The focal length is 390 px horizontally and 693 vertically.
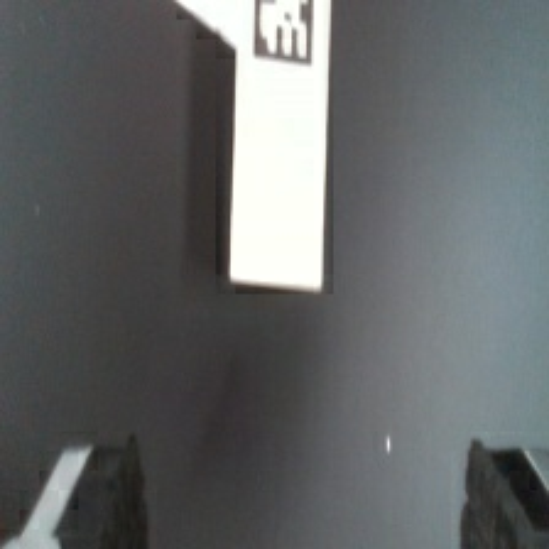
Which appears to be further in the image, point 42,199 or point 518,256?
point 518,256

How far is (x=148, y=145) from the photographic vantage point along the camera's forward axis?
0.496 ft

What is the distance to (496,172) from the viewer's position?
16.6 centimetres

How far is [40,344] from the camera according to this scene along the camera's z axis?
0.148 metres

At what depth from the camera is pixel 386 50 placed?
0.525 feet

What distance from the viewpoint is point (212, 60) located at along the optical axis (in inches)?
6.04

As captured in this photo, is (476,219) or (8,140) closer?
(8,140)

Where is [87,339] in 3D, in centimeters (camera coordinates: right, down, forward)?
(-7.4, 1.5, 14.9)

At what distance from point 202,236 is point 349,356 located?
0.066 meters

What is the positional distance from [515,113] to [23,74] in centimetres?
19.9

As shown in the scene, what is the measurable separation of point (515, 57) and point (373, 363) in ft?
0.316

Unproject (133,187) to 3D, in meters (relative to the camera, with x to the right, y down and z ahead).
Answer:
(-0.056, -0.018, 0.151)

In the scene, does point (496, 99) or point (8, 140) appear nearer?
point (8, 140)

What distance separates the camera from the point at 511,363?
0.549ft

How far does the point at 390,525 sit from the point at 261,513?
0.054m

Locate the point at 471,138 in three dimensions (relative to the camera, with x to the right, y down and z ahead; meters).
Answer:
(0.082, -0.031, 0.165)

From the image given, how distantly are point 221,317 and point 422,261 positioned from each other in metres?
0.085

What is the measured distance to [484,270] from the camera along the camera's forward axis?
0.166m

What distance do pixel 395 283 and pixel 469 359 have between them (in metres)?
0.037

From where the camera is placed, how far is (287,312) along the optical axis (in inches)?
6.20

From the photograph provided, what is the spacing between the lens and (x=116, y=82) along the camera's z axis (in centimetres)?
14.9
